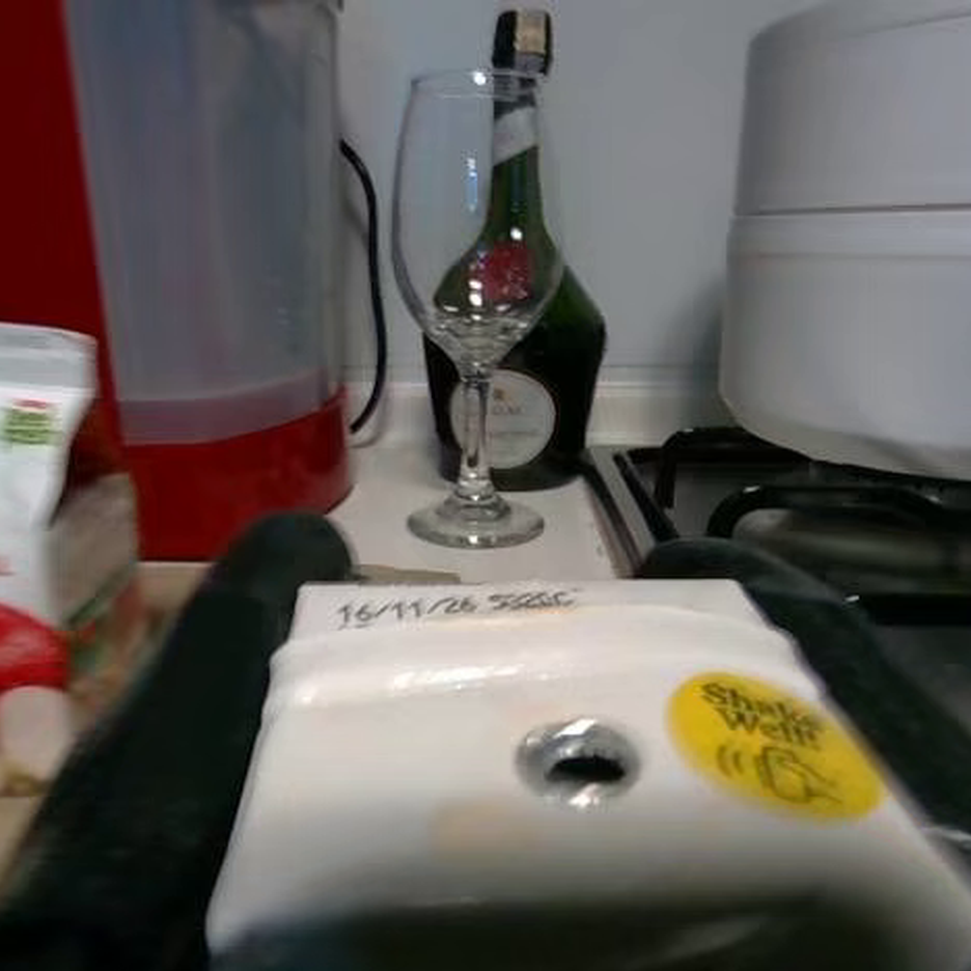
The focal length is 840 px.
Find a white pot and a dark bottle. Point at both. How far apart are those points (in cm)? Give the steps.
White pot: pixel (913, 343), depth ≈ 27.5 cm
Dark bottle: pixel (544, 378), depth ≈ 39.4 cm
Difference in the image plane ≈ 10.6 cm
Depth difference = 39.4 − 27.5 = 11.9 cm
Total distance = √(difference in the image plane² + depth difference²) = √(10.6² + 11.9²) = 15.9 cm
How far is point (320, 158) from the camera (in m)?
0.36
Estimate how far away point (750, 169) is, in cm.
33.1
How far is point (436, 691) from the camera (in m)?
0.06
